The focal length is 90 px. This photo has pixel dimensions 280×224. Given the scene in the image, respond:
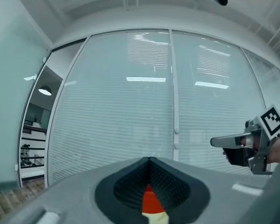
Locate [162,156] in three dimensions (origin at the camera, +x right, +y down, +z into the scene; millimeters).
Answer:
(138, 286, 554)

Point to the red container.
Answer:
(151, 201)

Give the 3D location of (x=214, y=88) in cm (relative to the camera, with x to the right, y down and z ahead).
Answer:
(62.5, -20.1, 63.5)

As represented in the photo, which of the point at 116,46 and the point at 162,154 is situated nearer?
the point at 162,154

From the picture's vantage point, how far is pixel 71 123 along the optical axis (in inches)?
27.31

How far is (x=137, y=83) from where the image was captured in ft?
2.38

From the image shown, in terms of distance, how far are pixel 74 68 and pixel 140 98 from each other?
846 millimetres

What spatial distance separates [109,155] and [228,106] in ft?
3.27

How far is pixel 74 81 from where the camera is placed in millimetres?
818

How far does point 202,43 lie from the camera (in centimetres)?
80.2

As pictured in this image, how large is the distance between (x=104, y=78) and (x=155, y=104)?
19.77 inches

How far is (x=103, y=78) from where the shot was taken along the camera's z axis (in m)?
0.78

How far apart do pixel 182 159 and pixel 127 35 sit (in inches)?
53.85

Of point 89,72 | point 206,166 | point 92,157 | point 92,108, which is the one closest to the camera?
point 206,166

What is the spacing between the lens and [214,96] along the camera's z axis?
0.62m

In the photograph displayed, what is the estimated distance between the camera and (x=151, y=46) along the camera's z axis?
2.748 feet

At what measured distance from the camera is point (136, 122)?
64.0 centimetres

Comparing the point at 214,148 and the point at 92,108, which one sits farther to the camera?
the point at 92,108
